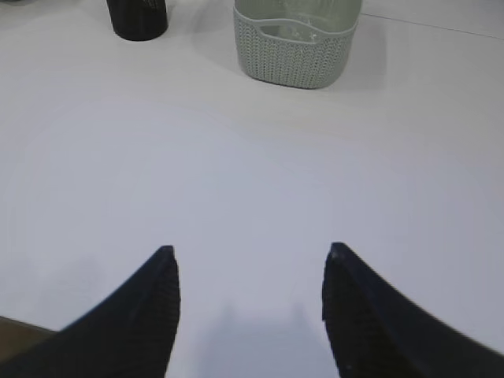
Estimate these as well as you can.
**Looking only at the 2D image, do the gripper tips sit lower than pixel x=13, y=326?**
No.

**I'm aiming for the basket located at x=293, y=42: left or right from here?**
Right.

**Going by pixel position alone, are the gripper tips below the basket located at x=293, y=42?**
Yes.

